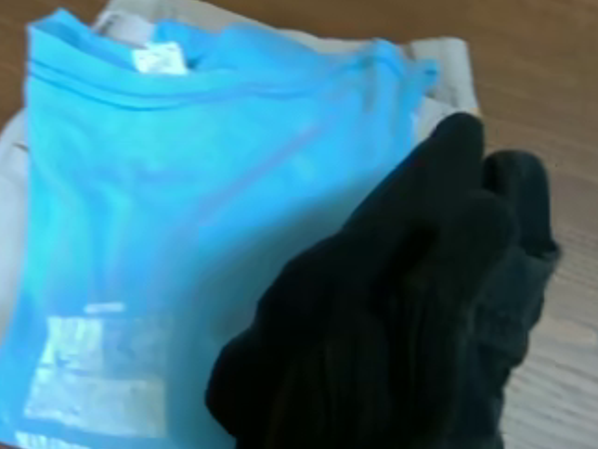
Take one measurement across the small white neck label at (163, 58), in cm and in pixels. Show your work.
Physical size ≈ 2.7 cm
Endpoints: (132, 58), (182, 58)
Apparent size = 182 - 132 = 50 px
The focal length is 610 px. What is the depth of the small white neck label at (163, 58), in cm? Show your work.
Distance from the camera = focal length * physical size / apparent size = 610 * 2.7 / 50 = 32.9 cm
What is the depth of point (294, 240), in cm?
28.2
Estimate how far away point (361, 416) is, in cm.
7.2
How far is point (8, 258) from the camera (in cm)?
31.8
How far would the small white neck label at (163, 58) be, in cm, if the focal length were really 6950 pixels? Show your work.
Distance from the camera = focal length * physical size / apparent size = 6950 * 2.7 / 50 = 375.3 cm
